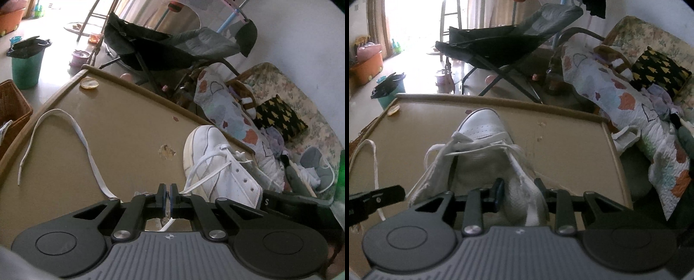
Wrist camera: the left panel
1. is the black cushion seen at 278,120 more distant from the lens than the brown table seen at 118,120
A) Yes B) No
A
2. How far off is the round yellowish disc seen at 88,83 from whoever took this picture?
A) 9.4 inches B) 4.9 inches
A
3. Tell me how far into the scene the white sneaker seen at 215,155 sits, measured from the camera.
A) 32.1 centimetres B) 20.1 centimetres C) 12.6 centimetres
B
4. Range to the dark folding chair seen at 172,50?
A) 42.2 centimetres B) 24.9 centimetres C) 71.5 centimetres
C
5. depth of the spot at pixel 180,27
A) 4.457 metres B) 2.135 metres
B
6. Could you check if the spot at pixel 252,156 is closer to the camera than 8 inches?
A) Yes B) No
B
